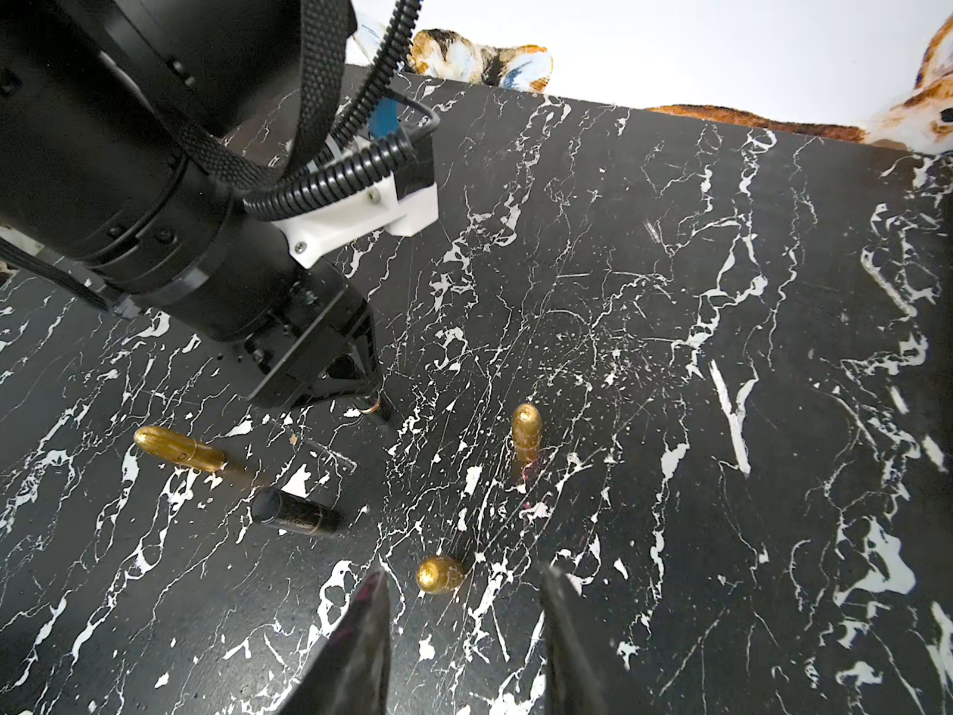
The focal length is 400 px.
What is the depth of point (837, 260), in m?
0.329
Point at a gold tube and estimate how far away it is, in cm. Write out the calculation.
Location: (157, 440)
Endpoints: (134, 433), (225, 466)
Size in pixels = √((225 − 134)² + (466 − 433)²) = 97 px
Actual size ≈ 7.0 cm
Distance = focal length × actual size / size in pixels = 400 × 7.0 / 97 = 28.9 cm
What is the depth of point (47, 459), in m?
0.356
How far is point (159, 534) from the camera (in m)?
0.312
